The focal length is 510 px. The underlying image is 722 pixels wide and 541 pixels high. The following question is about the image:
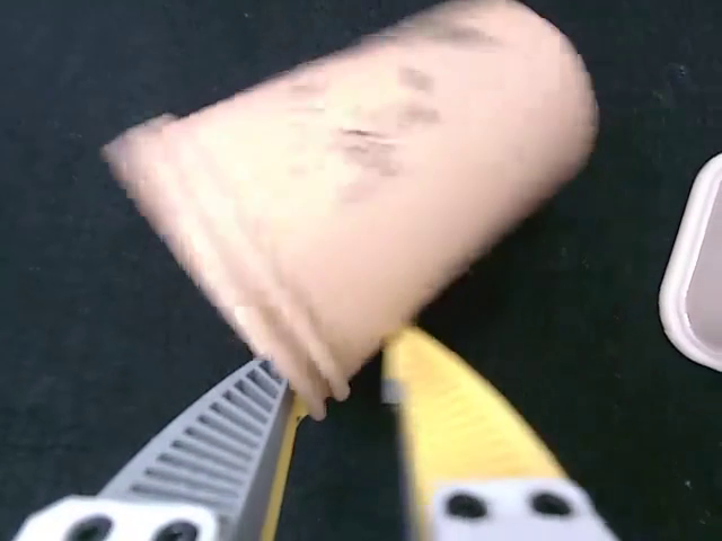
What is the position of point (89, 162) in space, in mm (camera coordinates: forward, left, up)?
(152, 76, 30)

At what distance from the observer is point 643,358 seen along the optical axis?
156mm

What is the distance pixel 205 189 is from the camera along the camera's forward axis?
9.9cm

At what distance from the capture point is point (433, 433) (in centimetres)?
9.1

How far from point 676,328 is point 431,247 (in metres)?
0.095

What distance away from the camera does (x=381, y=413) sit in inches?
5.89

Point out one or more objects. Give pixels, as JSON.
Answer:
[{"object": "cup", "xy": [361, 192]}]

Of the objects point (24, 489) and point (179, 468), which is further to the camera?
point (24, 489)

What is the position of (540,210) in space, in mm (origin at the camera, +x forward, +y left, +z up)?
(160, -60, 17)

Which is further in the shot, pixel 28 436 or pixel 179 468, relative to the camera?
pixel 28 436

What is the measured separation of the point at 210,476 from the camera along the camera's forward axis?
82 millimetres

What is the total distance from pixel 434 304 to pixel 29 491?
4.96 inches

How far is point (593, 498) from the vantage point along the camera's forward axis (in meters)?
0.151

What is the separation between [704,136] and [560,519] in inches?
5.80

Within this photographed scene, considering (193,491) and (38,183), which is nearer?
(193,491)

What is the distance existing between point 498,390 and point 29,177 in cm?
15.1

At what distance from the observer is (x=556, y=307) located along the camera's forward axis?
15.6 centimetres

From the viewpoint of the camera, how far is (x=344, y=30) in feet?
0.528
